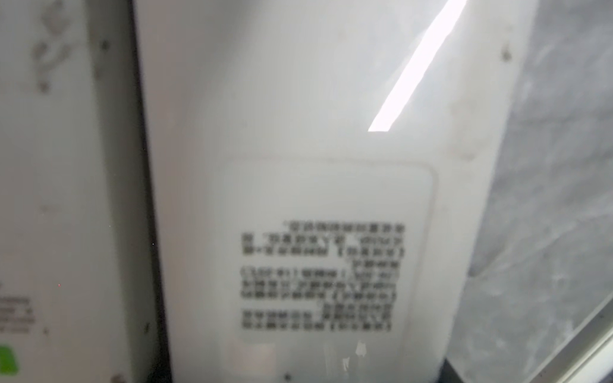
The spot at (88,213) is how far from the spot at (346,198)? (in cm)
about 4.0 cm
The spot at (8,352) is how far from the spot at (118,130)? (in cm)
about 4.6 cm
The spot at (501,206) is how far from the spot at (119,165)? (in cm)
about 7.1 cm
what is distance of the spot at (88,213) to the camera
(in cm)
about 6.3 cm
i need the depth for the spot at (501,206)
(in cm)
about 8.1 cm
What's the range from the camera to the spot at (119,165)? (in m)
about 0.062 m
